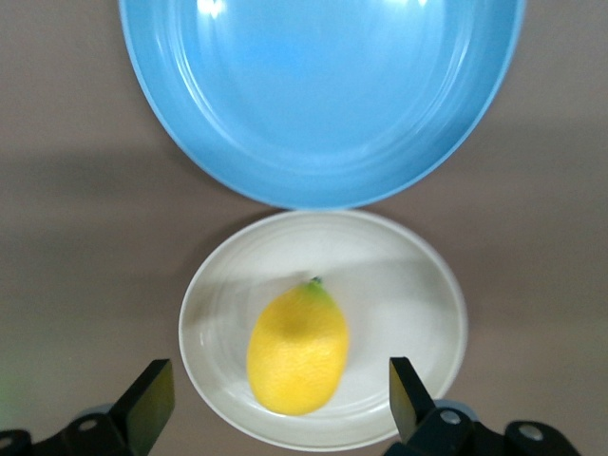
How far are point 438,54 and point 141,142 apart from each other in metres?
0.188

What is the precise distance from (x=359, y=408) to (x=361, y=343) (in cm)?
6.0

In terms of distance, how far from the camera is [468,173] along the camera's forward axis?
0.797 feet

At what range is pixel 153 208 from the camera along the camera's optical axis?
25.1 centimetres

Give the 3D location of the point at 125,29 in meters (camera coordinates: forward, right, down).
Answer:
(0.190, -0.094, -0.104)

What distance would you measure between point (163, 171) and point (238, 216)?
0.057 metres

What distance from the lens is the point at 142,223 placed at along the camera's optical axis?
0.839 ft

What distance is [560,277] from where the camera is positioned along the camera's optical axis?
271mm

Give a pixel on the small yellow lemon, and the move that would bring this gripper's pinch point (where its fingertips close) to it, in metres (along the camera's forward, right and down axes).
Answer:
(298, 349), offset (0.058, 0.006, 0.013)

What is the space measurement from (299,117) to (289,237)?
0.077 meters

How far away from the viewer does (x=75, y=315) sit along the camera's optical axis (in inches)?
11.21

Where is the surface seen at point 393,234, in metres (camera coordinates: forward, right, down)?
(0.246, 0.058, 0.003)

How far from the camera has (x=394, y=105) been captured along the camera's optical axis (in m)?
0.216

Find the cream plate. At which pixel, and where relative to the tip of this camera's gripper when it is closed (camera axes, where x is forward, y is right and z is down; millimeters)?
(418,284), offset (88, 88, -22)

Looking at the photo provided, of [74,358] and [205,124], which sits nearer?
[205,124]

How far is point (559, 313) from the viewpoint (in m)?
0.283

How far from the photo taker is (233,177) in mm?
223

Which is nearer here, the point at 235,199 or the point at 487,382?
the point at 235,199

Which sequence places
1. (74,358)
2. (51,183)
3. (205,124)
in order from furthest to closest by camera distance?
1. (74,358)
2. (51,183)
3. (205,124)
